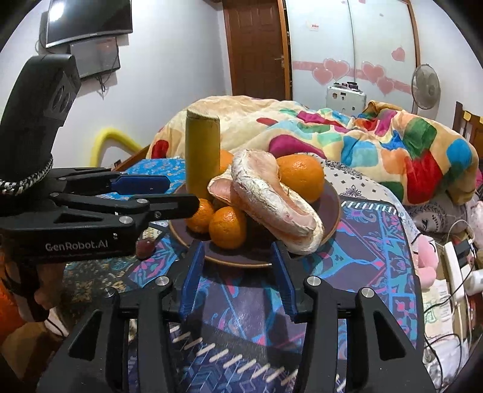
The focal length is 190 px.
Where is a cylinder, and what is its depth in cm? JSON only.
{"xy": [202, 142], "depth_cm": 16.9}
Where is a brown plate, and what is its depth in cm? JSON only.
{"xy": [254, 254], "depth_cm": 15.4}
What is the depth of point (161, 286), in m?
0.070
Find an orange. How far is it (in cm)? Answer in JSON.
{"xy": [301, 172], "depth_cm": 17.7}
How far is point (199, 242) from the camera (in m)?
0.112
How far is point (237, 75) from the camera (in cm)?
232.1
